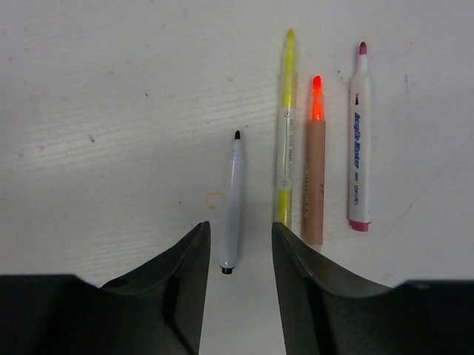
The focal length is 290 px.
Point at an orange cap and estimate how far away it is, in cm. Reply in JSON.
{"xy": [318, 97], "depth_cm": 16.9}
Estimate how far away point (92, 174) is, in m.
0.175
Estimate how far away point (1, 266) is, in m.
0.180
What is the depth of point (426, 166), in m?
0.184
